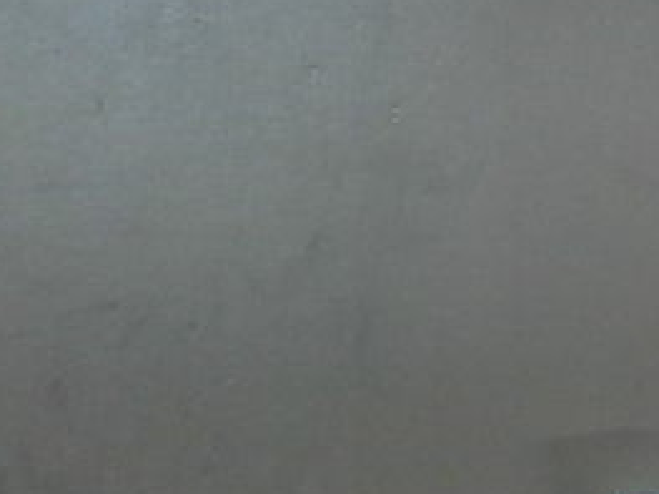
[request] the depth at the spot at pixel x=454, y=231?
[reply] approximately 31.2cm
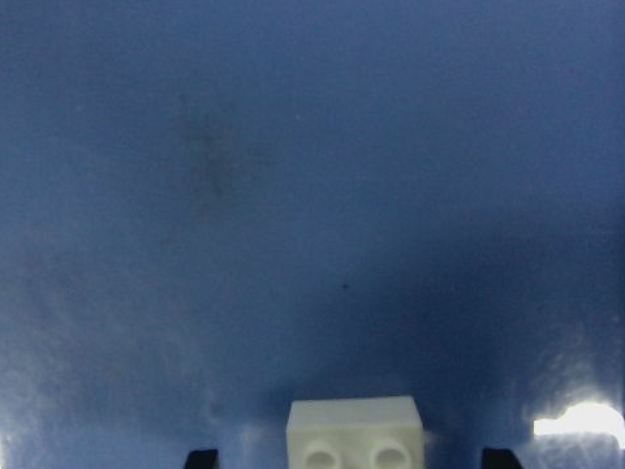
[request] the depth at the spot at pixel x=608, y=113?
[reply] approximately 15.2cm
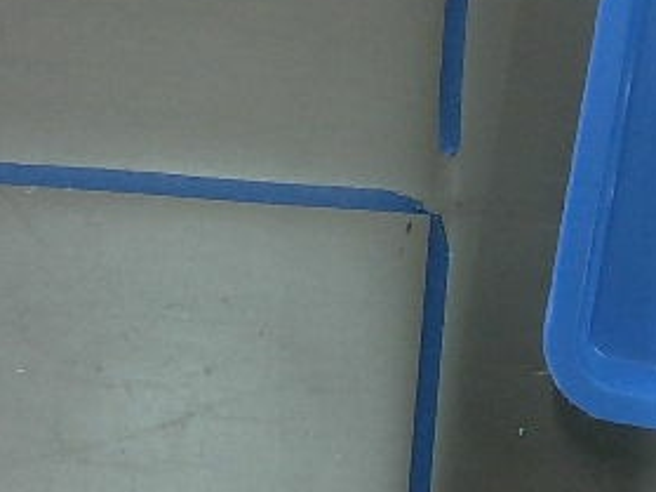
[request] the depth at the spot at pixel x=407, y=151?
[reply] approximately 50.0cm
